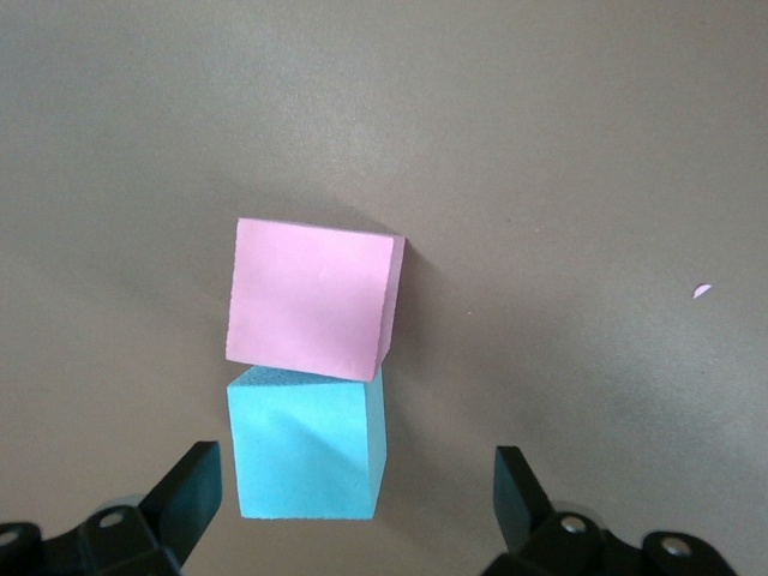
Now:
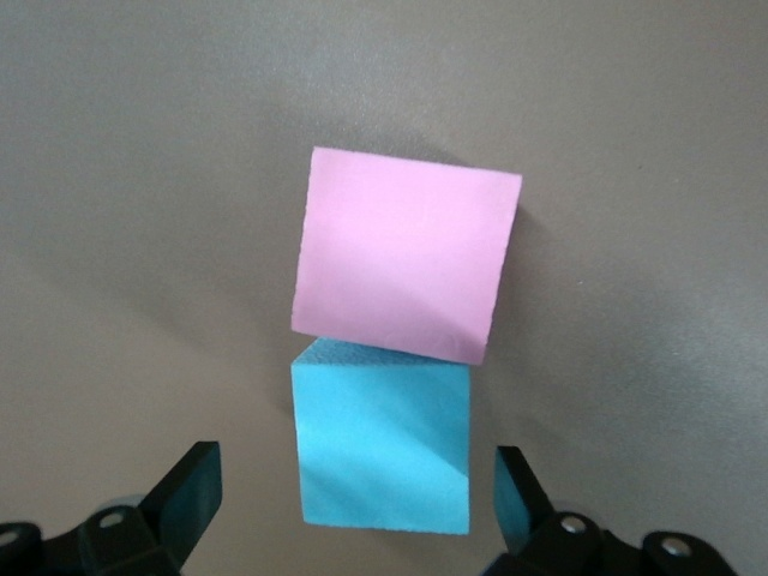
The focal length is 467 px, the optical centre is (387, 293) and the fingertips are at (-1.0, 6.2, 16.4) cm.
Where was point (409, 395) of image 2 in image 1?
[320, 407]
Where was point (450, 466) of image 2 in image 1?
[355, 463]
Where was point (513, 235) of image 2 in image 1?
[407, 277]
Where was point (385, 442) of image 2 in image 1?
[304, 445]
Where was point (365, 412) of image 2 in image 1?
[286, 422]
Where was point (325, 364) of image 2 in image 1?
[254, 385]
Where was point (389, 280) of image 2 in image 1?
[299, 318]
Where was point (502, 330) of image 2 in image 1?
[409, 353]
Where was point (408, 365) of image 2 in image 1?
[318, 384]
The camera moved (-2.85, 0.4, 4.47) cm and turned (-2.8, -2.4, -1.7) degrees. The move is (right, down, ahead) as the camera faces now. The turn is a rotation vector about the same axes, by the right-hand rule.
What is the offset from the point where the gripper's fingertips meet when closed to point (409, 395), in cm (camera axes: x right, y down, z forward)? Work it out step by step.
Match in image 1: (320, 407)
Lens distortion: small
Without the rotation = (320, 407) rotated by (2.8, 2.4, 1.7) degrees = (337, 381)
Shift in x = 337 - 409 = -72 px
Pixels from centre = 337 - 387 = -50 px
Depth = (focal length * move right - pixels from centre * move ahead) / shift = (467 * (-2.85) - (-50) * 4.47) / (-72) = (-1330.95 - (-223.5)) / (-72) = -1107.45 / (-72) = 15.4 cm
Right of the camera = (x - centre x) * depth / focal length = (409 - 387) * 15.4 / 467 = 0.7 cm
Down from the camera = (y - centre y) * depth / focal length = (395 - 293) * 15.4 / 467 = 3.4 cm
Offset = (right, down, depth) - fingertips = (0.7, 3.4, 15.4) - (-1.0, 6.2, 16.4) = (1.7, -2.8, -1.0) cm
Between the fingers? no
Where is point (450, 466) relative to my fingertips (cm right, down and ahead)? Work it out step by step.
Match in image 1: (355, 463)
Lens distortion: small
Without the rotation = (355, 463) rotated by (2.8, 2.4, 1.7) degrees = (370, 437)
Shift in x = 370 - 450 = -80 px
Pixels from centre = 370 - 387 = -17 px
Depth = (focal length * move right - pixels from centre * move ahead) / shift = (467 * (-2.85) - (-17) * 4.47) / (-80) = (-1330.95 - (-75.99)) / (-80) = -1254.96 / (-80) = 15.7 cm
Right of the camera = (x - centre x) * depth / focal length = (450 - 387) * 15.7 / 467 = 2.1 cm
Down from the camera = (y - centre y) * depth / focal length = (466 - 293) * 15.7 / 467 = 5.8 cm
Offset = (right, down, depth) - fingertips = (2.1, 5.8, 15.7) - (-1.0, 6.2, 16.4) = (3.1, -0.4, -0.7) cm
Between the fingers? maybe
